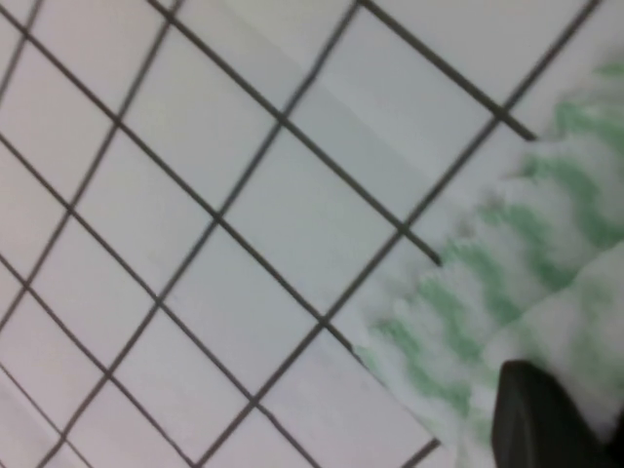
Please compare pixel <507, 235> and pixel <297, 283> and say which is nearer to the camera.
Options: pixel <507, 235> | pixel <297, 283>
pixel <507, 235>
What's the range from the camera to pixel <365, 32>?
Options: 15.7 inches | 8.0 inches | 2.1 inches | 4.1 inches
8.0 inches
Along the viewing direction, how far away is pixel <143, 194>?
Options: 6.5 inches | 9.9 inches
9.9 inches
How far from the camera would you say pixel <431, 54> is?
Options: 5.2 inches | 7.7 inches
7.7 inches
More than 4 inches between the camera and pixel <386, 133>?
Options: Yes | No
Yes
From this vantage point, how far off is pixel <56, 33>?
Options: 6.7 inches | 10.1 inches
10.1 inches
